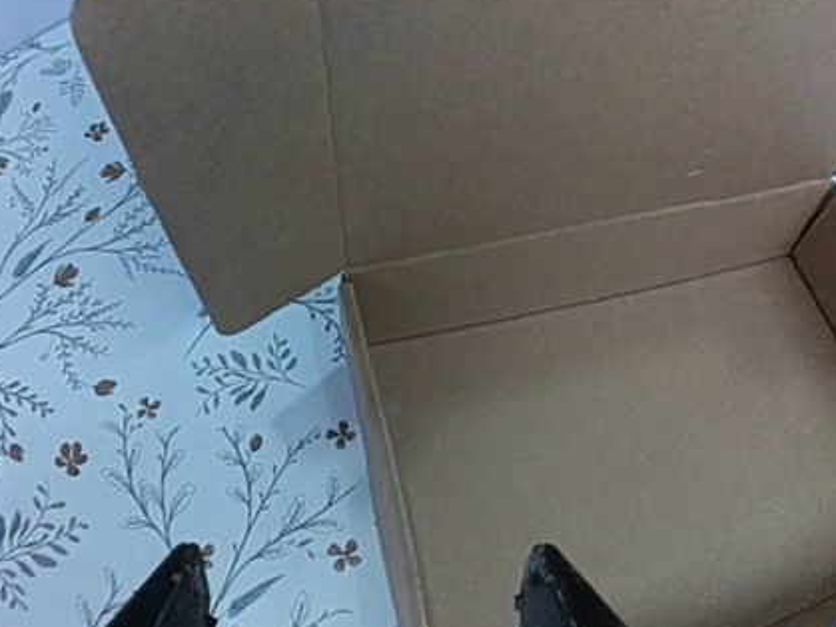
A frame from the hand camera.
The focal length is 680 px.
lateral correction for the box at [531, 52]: right
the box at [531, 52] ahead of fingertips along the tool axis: 0.124 meters
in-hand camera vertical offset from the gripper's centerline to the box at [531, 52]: 0.055 meters up
